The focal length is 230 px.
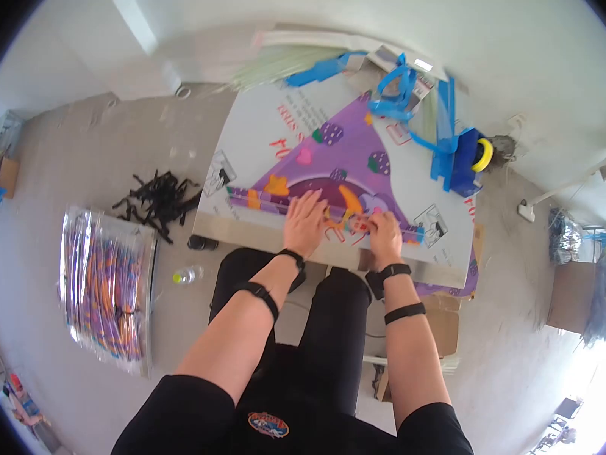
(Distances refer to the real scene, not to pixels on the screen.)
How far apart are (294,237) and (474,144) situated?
1.915 ft

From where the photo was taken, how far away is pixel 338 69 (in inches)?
23.41

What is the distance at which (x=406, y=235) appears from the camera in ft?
1.860

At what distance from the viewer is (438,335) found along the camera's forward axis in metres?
0.924

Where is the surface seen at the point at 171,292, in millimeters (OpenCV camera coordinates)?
(-603, 288, 908)

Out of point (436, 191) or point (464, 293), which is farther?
point (464, 293)

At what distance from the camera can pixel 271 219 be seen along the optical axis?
21.37 inches

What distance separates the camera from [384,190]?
1.895 ft

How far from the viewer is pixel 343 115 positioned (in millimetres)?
570

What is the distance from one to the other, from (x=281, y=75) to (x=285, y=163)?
28.7cm

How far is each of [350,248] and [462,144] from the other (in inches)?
18.82

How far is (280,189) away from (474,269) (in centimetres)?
97.4

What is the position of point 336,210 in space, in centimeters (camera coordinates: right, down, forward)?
(8.0, -4.1, 55.6)

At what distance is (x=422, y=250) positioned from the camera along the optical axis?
56.5 cm

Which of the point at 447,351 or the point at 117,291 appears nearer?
the point at 117,291

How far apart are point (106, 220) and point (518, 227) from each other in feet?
7.643

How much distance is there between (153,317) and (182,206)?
0.550 m

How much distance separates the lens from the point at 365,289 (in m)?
0.519

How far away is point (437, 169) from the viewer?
1.924 ft

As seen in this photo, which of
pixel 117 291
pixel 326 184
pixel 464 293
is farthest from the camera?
pixel 464 293

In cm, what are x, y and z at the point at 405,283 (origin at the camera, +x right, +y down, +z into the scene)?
(20.6, 11.3, 42.7)

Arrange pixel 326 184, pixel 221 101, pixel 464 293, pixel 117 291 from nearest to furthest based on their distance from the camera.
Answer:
1. pixel 326 184
2. pixel 117 291
3. pixel 464 293
4. pixel 221 101

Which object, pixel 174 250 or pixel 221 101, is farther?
pixel 221 101
